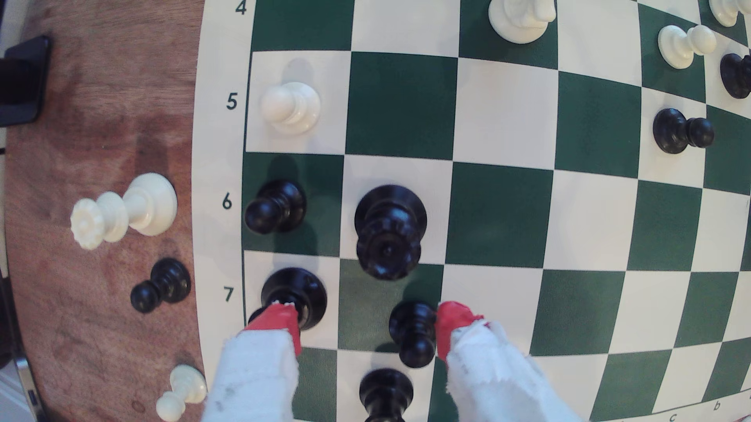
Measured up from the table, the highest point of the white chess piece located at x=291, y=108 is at three centimetres.
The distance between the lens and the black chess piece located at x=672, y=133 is fifteen centimetres.
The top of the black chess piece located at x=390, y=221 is three centimetres above the table.
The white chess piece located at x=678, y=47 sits fourteen centimetres from the camera.
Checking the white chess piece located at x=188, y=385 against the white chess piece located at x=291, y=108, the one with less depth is the white chess piece located at x=291, y=108.
